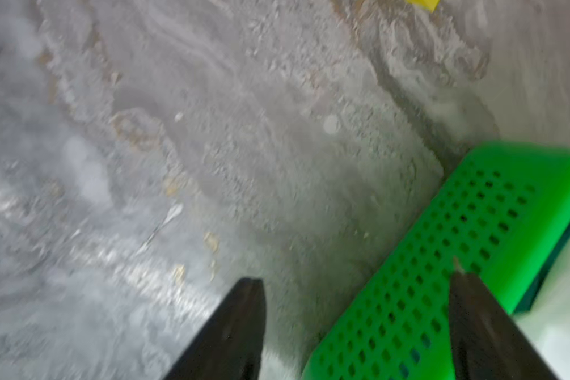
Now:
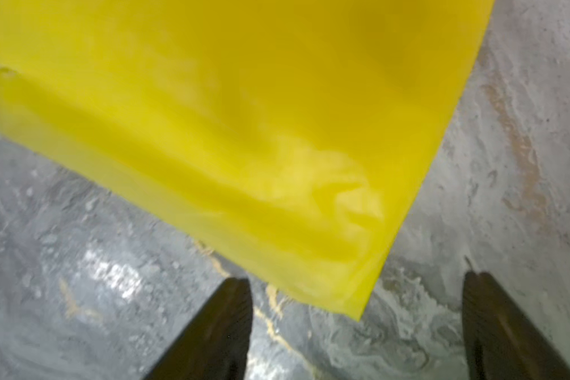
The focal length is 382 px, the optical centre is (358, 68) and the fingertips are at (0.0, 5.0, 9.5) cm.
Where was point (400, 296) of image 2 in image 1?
[438, 28]
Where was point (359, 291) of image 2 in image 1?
out of view
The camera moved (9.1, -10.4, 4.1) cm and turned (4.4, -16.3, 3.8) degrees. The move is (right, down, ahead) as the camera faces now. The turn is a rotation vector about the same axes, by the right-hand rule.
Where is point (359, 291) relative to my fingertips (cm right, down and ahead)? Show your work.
Match in image 1: out of view, so can't triangulate
Depth: about 13.3 cm
Right of the camera: about 0.0 cm
Down from the camera: about 7.3 cm
From the fingertips = (right, down, depth) - fingertips = (0.0, 7.3, 13.3) - (0.0, 5.0, 9.5) = (0.0, 2.3, 3.8) cm
If I closed now, would that point be between the fingertips? no
